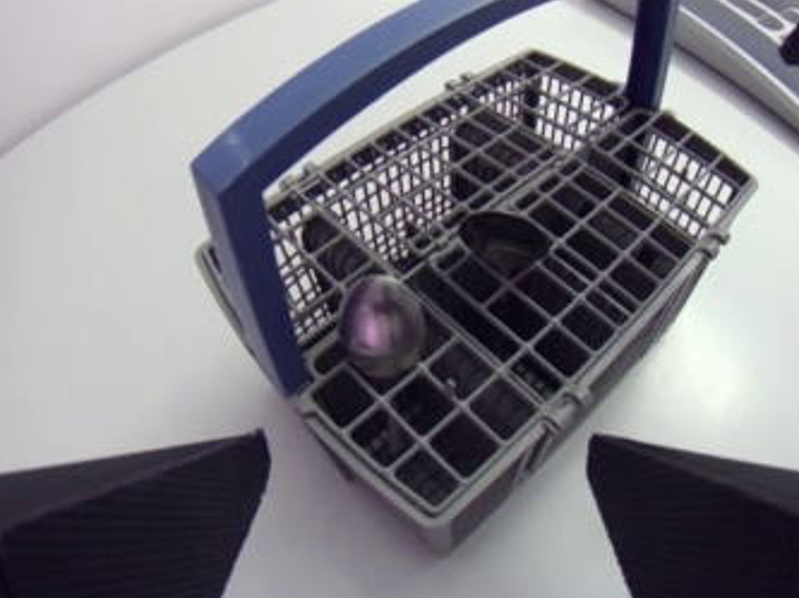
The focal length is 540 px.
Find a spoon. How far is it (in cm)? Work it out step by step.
Position in the image: (387, 323)
Edge pixels: (383, 274), (383, 378)
Size in pixels = 378 - 274 = 104 px
Real size ≈ 3.3 cm
Distance from the camera = focal length * real size / size in pixels = 540 * 3.3 / 104 = 17.1 cm
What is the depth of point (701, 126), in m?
0.422
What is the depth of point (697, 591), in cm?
6.7
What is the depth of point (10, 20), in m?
0.390
